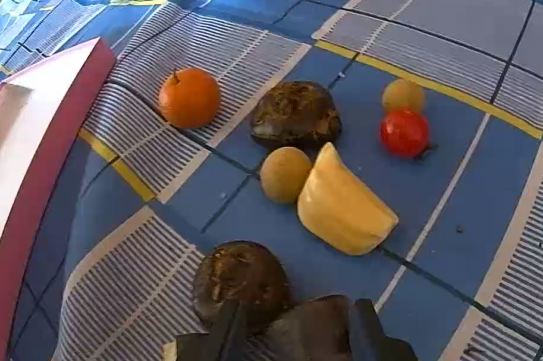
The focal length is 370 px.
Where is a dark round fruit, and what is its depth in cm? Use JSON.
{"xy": [238, 281], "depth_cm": 15.0}
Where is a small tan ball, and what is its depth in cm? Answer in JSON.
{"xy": [285, 174], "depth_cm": 17.6}
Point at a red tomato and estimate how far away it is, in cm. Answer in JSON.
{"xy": [404, 132], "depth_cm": 17.7}
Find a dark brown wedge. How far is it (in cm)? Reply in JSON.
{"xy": [313, 341], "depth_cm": 12.3}
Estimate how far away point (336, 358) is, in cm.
11.9
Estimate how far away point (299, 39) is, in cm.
25.0
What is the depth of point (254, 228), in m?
0.19
